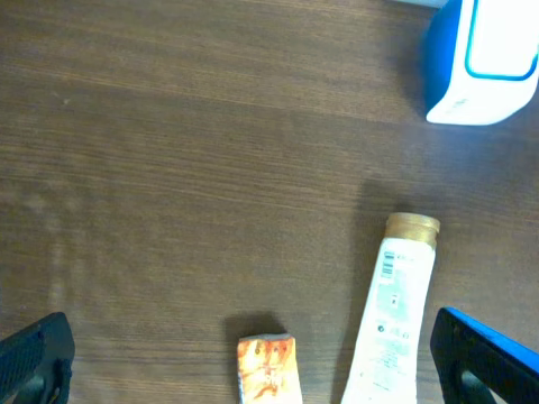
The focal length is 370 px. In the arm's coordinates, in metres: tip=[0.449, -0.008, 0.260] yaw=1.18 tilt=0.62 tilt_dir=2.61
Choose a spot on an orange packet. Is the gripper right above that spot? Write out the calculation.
Orange packet: at (270, 386)
Spot straight below the gripper: (226, 280)
Gap right in the picture ≈ 0.040 m
Gap up in the picture ≈ -0.093 m
Picture right, in the arm's axes = (cos(yaw), sin(yaw)) = (cos(1.18), sin(1.18)) = (0.381, 0.925)
Picture up, in the arm's axes = (-sin(yaw), cos(yaw)) = (-0.925, 0.381)
Move = gap right × picture right + gap up × picture up = 0.040 × (0.381, 0.925) + (-0.093) × (-0.925, 0.381) = (0.101, 0.002) m
Goal = tip + move = (0.449, -0.008) + (0.101, 0.002) = (0.550, -0.006) m
Length of the move = √(0.101² + 0.002²) = 0.101 m
Lined up (within 0.02 m)? 0.101 ≥ 0.02, so no
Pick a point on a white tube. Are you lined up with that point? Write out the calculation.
White tube: at (382, 376)
Spot straight below the gripper: (226, 280)
Gap right in the picture ≈ 0.145 m
Gap up in the picture ≈ -0.087 m
Picture right, in the arm's axes = (cos(yaw), sin(yaw)) = (cos(1.18), sin(1.18)) = (0.381, 0.925)
Picture up, in the arm's axes = (-sin(yaw), cos(yaw)) = (-0.925, 0.381)
Move = gap right × picture right + gap up × picture up = 0.145 × (0.381, 0.925) + (-0.087) × (-0.925, 0.381) = (0.136, 0.101) m
Goal = tip + move = (0.449, -0.008) + (0.136, 0.101) = (0.585, 0.093) m
Length of the move = √(0.136² + 0.101²) = 0.169 m
Lined up (within 0.02 m)? 0.169 ≥ 0.02, so no
